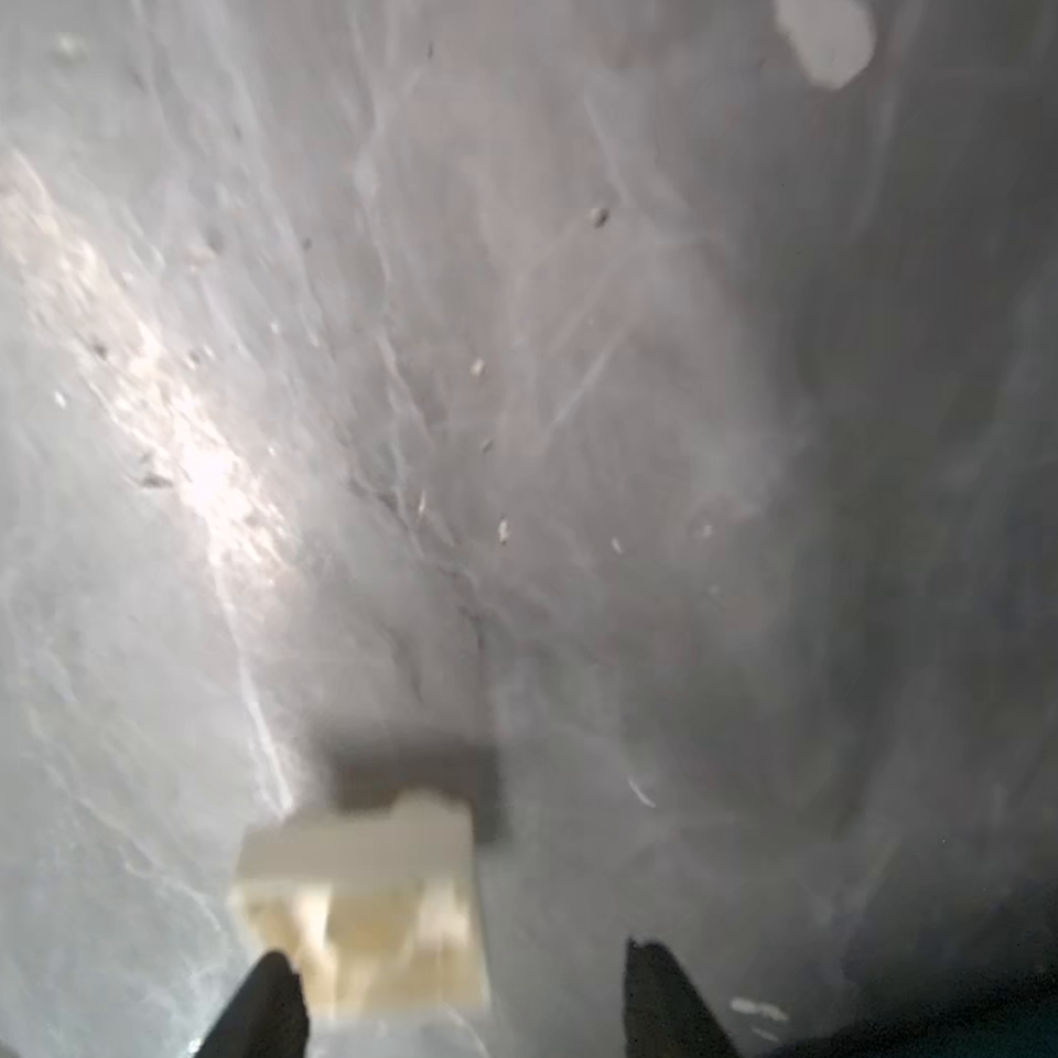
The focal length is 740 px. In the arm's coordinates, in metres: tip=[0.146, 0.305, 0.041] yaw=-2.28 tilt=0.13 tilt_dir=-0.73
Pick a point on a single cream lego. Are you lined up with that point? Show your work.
Single cream lego: pixel (365, 910)
Where the gripper would land: (444, 890)
Offset right in the picture ≈ -0.012 m
Offset up in the picture ≈ -0.003 m
Picture right, in the arm's axes = (cos(yaw), sin(yaw)) = (cos(-2.28), sin(-2.28)) = (-0.651, -0.759)
Picture up, in the arm's axes = (-sin(yaw), cos(yaw)) = (0.759, -0.651)
Move = offset right × picture right + offset up × picture up = -0.012 × (-0.651, -0.759) + (-0.003) × (0.759, -0.651) = (0.006, 0.011) m
Target = tip + move = (0.146, 0.305) + (0.006, 0.011) = (0.152, 0.316) m
Distance to move = √(0.006² + 0.011²) = 0.013 m
Lined up (within 0.02 m)? 0.013 < 0.02, so yes
